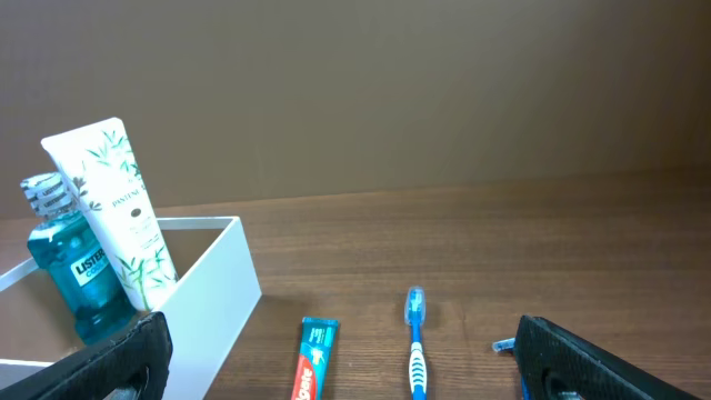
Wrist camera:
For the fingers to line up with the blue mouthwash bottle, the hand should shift 26 cm left.
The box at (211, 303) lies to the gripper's left.
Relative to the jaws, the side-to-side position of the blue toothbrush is 6 cm right.
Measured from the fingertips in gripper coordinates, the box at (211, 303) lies 12 cm left, 14 cm down and 17 cm forward.
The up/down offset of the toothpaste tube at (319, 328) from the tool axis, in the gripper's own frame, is 18 cm down.
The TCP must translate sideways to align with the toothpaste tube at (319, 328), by 3 cm left.
